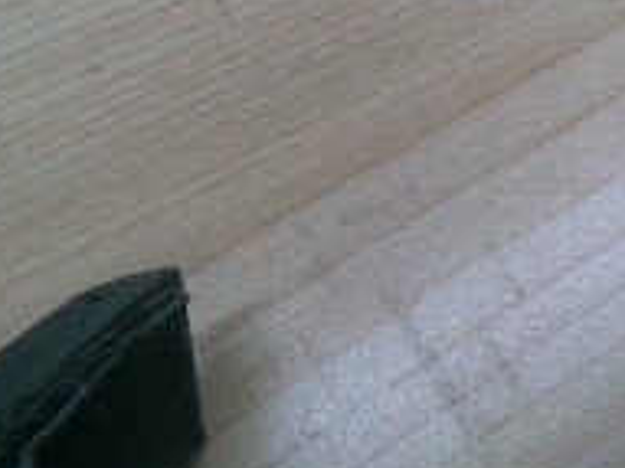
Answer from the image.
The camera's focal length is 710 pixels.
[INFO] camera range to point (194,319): 4 inches
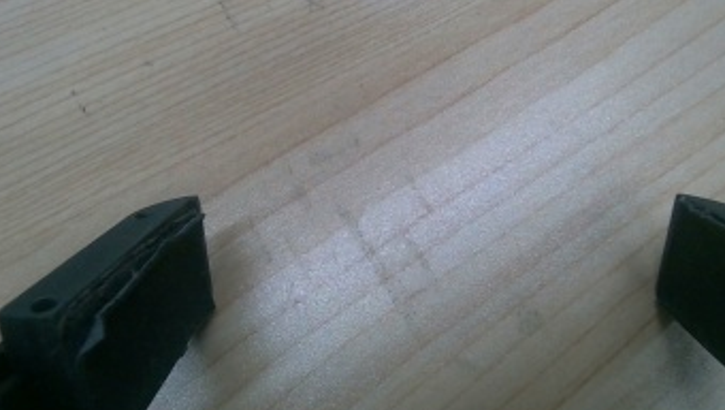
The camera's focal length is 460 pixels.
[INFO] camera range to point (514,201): 4 inches
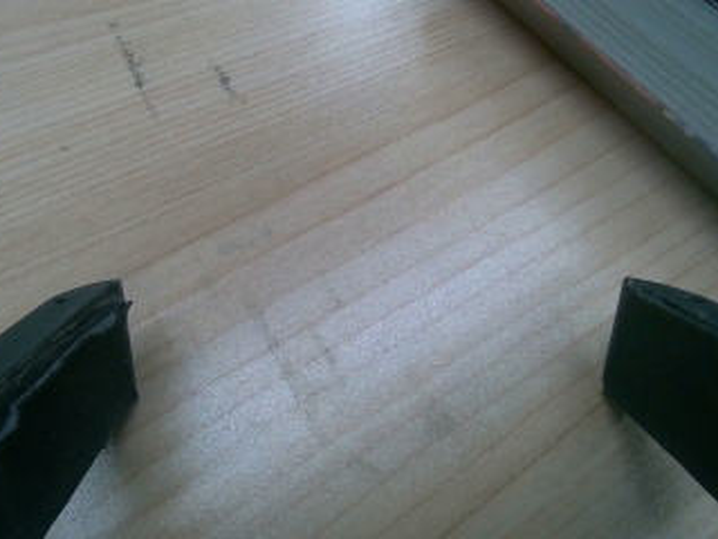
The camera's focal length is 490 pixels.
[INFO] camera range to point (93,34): 5 inches
